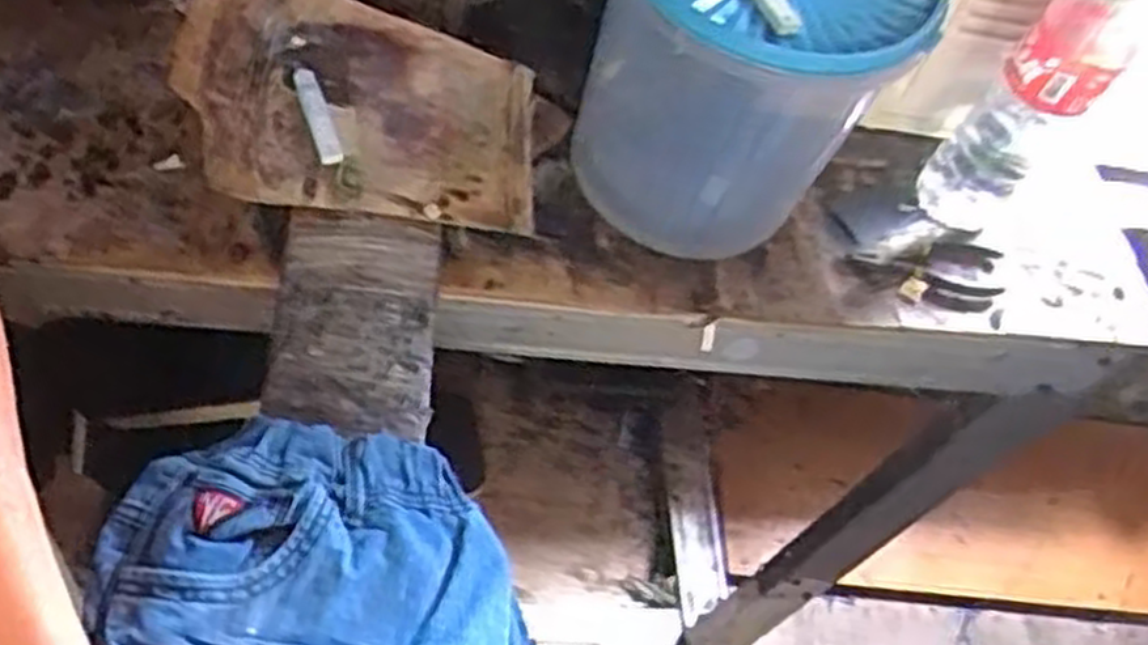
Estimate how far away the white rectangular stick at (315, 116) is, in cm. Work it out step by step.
Opposite edges: (298, 66), (335, 167)
Real span ≈ 6.8 cm
Apparent span = √((335 - 298)² + (167 - 66)²) = 108 px
Focal length ≈ 1030 px
Depth = focal length × real span / apparent span = 1030 × 6.8 / 108 = 64.9 cm
